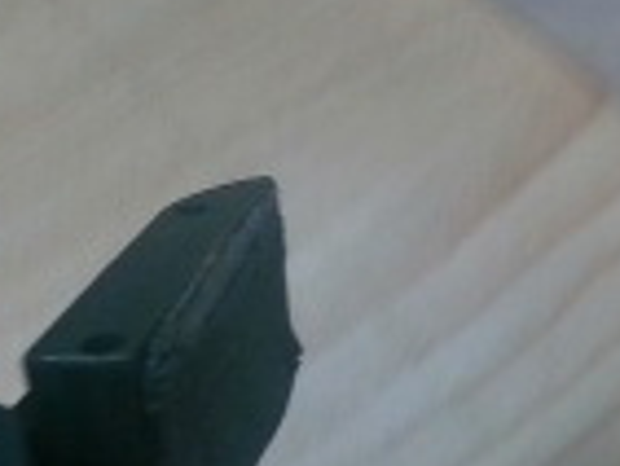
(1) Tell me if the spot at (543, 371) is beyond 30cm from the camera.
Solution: No
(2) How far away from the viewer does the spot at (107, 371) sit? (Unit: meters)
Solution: 0.076m
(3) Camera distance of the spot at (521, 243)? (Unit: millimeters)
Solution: 158mm
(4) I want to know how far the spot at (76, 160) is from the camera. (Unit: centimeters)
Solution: 18.7cm
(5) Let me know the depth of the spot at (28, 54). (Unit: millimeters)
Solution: 204mm
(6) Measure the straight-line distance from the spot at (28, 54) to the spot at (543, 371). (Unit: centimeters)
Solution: 12.1cm
